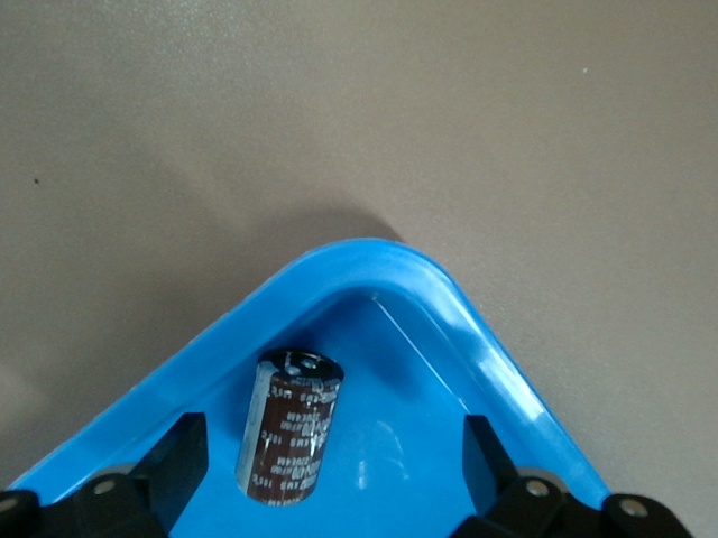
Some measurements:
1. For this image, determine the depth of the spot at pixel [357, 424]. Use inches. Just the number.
6.7
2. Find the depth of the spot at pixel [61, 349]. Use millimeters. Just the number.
157
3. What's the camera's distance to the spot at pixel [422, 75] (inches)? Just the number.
5.9
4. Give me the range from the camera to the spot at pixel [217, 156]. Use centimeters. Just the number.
14.9
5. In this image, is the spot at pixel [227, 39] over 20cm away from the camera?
No
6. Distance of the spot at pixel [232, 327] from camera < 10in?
Yes
